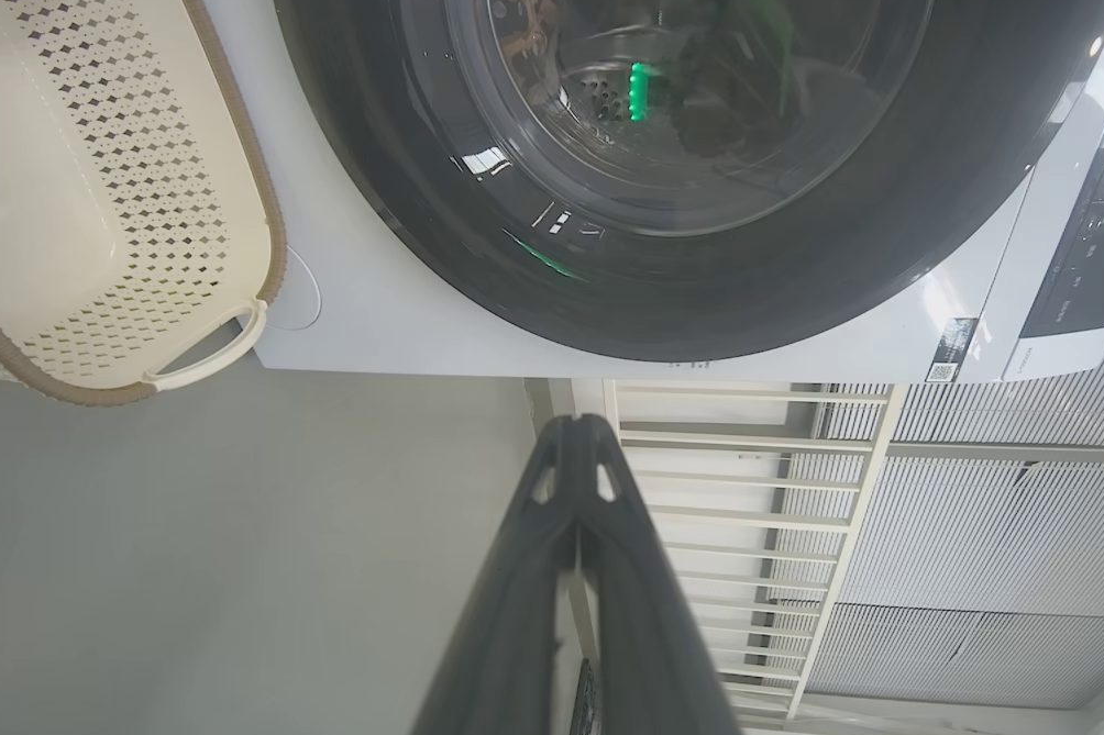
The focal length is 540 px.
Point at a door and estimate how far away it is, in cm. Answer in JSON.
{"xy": [768, 303], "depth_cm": 37.7}
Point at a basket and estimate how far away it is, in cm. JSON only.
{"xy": [164, 173], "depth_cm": 39.7}
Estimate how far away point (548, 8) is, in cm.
35.8
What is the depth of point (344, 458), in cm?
71.7
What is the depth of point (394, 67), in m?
0.331
